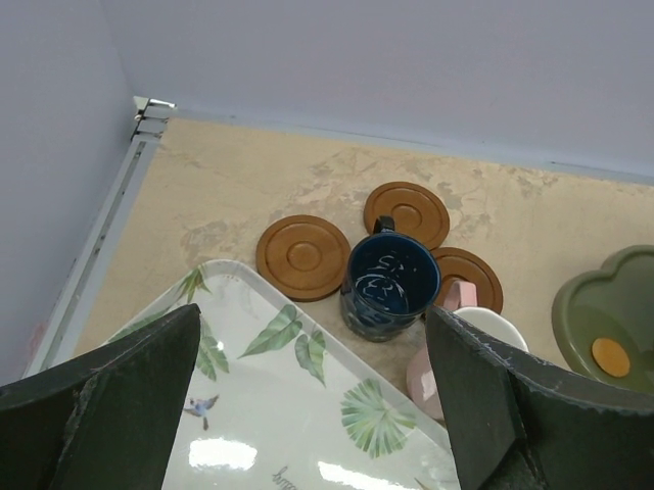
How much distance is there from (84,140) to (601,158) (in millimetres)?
718

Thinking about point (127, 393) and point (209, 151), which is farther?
point (209, 151)

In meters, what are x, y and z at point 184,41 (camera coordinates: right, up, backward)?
(-0.189, 0.263, -0.501)

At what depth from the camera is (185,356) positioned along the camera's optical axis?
132 mm

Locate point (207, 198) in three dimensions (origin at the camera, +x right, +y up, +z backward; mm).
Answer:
(-155, 61, -491)

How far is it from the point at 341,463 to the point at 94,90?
1.646ft

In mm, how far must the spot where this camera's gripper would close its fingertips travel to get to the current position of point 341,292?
266

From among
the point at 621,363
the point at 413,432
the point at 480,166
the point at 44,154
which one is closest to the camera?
the point at 413,432

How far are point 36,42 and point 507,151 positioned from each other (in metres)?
0.59

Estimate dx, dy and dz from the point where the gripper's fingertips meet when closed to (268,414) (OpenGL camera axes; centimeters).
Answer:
(-5.2, -13.0, -22.0)

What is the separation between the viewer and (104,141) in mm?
507

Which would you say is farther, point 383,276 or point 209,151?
point 209,151

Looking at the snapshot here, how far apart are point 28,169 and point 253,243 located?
23.2cm

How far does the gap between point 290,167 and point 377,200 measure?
12.5cm

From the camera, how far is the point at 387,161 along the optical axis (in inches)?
22.01

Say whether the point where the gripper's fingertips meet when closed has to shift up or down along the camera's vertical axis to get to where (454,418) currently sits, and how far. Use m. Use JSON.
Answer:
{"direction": "down", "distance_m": 0.026}

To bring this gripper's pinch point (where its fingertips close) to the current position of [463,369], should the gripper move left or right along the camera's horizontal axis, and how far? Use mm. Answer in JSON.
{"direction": "right", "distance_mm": 43}

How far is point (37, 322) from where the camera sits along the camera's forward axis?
1.347ft

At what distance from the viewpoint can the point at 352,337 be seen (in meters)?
0.42

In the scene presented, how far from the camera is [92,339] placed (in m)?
0.39

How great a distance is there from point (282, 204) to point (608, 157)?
50.2 cm

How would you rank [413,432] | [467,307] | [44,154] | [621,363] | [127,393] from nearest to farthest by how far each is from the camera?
[127,393] → [467,307] → [413,432] → [44,154] → [621,363]

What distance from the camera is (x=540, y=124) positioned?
56.2 centimetres

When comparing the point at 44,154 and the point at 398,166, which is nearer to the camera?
the point at 44,154

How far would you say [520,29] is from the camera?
45.4 centimetres

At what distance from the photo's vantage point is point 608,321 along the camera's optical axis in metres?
0.46

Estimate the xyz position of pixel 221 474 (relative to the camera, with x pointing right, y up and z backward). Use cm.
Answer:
(-9.7, -19.4, -33.9)
